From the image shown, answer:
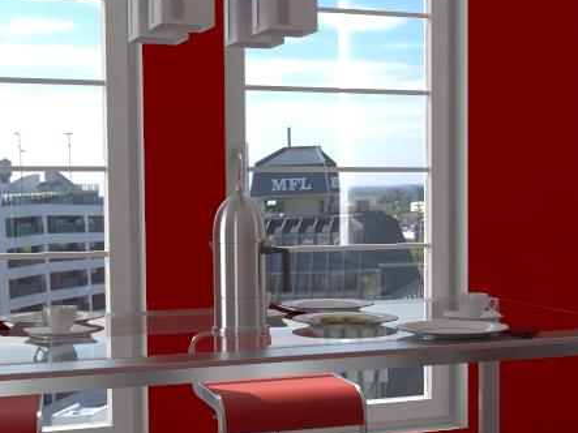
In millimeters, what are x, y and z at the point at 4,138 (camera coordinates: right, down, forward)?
(-993, -271, 4172)

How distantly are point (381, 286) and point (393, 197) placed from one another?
36 cm

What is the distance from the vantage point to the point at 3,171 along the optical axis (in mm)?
4168

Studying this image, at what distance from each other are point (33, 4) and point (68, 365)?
8.49 feet

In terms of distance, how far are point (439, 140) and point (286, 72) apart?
693mm

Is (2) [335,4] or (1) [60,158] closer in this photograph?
(1) [60,158]

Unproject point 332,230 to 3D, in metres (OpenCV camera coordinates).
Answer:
(0.17, 0.05, 4.57)

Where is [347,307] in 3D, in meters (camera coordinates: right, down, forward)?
(0.14, 0.21, 2.68)

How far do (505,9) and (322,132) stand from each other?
91cm

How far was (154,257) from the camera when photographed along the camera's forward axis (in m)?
4.22

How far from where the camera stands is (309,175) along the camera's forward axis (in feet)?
14.9

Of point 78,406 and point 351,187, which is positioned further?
point 351,187

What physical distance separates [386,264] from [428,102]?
0.68m

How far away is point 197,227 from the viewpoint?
14.0 feet

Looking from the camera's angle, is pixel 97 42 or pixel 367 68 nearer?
pixel 97 42

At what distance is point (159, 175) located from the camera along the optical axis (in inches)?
166

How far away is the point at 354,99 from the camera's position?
4587 millimetres

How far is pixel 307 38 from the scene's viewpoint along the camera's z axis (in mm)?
4521

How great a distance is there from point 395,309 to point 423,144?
214 centimetres

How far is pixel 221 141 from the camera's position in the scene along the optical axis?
429 cm

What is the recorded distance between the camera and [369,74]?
4.61m
